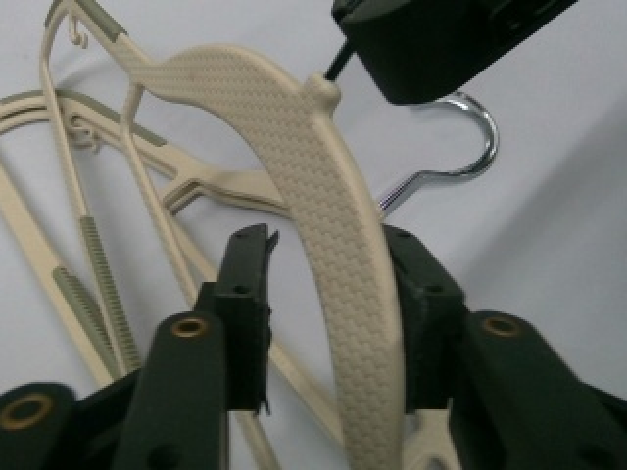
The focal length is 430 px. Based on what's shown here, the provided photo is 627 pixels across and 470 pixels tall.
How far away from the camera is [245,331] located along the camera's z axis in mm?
78

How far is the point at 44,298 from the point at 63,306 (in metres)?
0.017

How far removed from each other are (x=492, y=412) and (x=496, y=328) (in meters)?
0.016

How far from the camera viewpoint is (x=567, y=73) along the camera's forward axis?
219 millimetres

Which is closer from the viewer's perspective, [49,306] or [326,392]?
[326,392]

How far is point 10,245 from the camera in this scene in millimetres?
201

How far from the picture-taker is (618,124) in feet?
0.668

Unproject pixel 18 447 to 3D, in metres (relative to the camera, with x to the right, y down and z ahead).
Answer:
(-0.036, 0.026, 0.049)

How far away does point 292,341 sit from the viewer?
0.170 m

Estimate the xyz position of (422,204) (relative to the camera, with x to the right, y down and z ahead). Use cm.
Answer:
(4.8, -1.3, 19.3)

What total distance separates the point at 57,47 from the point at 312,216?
28.0 centimetres

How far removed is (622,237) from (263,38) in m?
0.207

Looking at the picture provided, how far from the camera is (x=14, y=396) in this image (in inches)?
2.26

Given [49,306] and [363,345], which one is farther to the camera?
[49,306]

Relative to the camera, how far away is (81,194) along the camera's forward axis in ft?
0.691

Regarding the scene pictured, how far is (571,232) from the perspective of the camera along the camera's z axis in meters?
0.182

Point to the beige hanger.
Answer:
(330, 224)

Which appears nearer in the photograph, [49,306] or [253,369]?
[253,369]
